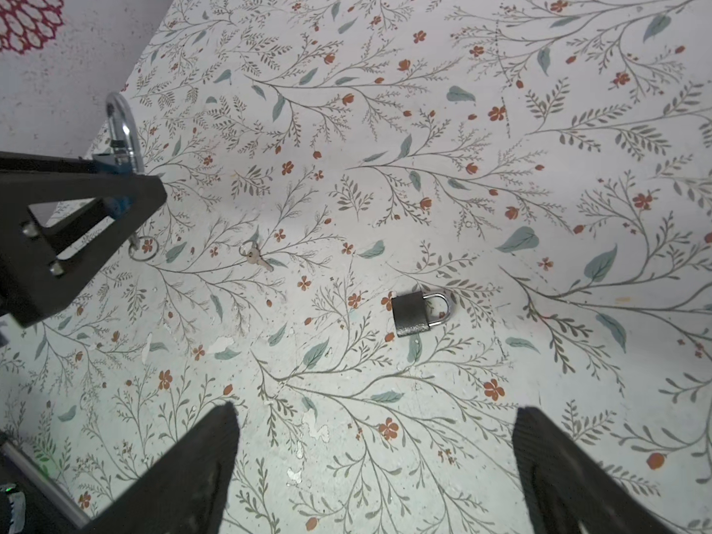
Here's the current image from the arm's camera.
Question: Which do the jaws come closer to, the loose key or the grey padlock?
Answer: The grey padlock

